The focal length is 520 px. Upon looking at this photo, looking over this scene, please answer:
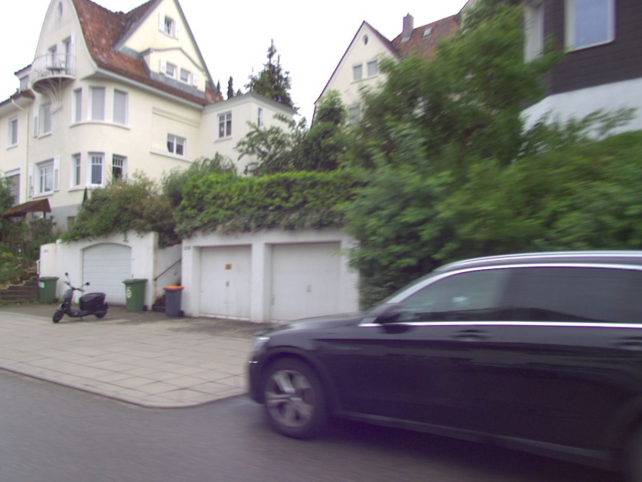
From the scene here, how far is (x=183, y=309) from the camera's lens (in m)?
15.5

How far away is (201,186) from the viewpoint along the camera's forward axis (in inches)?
616

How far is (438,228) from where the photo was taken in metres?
7.94

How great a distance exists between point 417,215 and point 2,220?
21.8 m

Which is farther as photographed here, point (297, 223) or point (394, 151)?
point (297, 223)

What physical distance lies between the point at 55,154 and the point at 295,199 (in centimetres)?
1733

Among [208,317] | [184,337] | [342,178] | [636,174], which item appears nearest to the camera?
[636,174]

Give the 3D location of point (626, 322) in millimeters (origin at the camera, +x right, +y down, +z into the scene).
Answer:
(1862, 498, 3475)

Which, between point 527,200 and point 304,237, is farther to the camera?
point 304,237

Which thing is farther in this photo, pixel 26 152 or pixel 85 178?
pixel 26 152

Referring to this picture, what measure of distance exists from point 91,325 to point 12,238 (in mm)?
12484

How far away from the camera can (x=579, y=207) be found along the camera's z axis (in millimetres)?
7422

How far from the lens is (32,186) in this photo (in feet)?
85.1

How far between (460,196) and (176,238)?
481 inches

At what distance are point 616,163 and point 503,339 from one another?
441 cm

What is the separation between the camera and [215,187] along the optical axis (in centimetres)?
1542

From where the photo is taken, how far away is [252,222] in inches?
546

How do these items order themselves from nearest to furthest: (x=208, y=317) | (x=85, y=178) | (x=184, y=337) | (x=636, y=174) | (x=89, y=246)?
(x=636, y=174) < (x=184, y=337) < (x=208, y=317) < (x=89, y=246) < (x=85, y=178)

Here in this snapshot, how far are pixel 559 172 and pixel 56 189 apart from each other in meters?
23.5

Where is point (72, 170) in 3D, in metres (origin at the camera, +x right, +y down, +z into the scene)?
(-12.17, -3.41, 24.04)

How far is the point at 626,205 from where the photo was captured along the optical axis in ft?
22.5

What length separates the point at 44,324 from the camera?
505 inches

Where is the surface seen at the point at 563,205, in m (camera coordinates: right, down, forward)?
(3.26, -0.46, 7.63)
